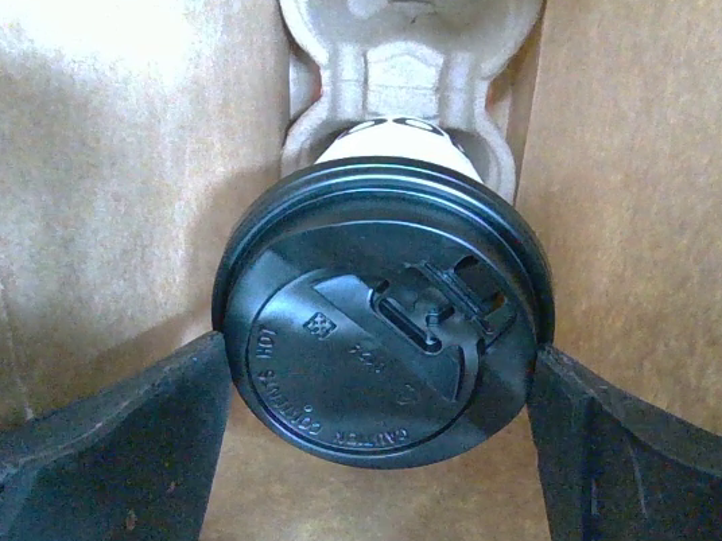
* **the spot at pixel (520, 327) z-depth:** 12.9 centimeters.
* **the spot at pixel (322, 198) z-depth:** 13.2 centimeters.
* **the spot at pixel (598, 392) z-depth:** 9.8 centimeters.
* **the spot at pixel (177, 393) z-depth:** 11.4 centimeters.
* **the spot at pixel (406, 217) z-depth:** 12.5 centimeters.
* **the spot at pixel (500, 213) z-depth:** 13.1 centimeters.
